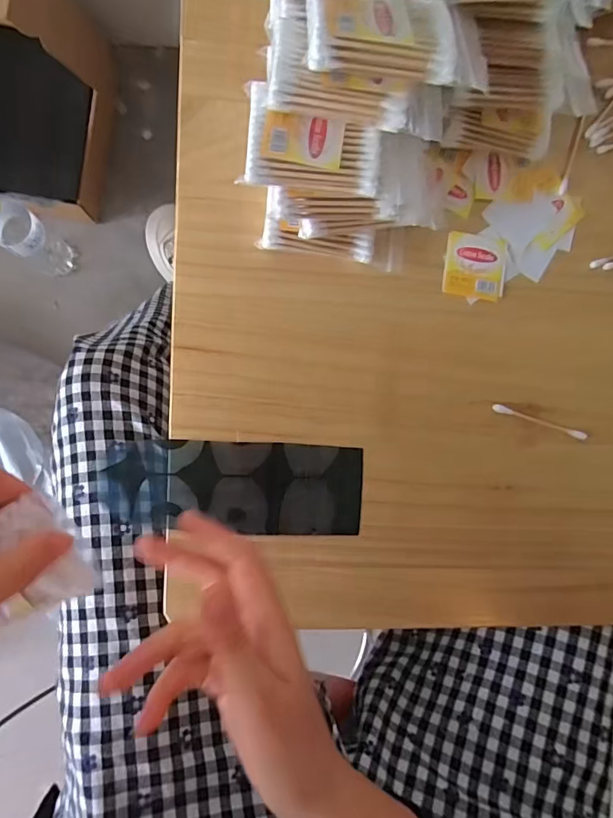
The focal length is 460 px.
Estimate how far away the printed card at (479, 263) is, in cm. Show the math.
Edges: (471, 233), (471, 303)
Real size ~ 4.8 cm
Size in the image = 303 - 233 = 70 px
Distance = focal length * real size / size in the image = 460 * 4.8 / 70 = 31.5 cm
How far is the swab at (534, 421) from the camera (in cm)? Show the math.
Edges: (491, 406), (588, 438)
Real size ~ 7.2 cm
Size in the image = sqrt((588 - 491)**2 + (438 - 406)**2) = 102 px
Distance = focal length * real size / size in the image = 460 * 7.2 / 102 = 32.5 cm
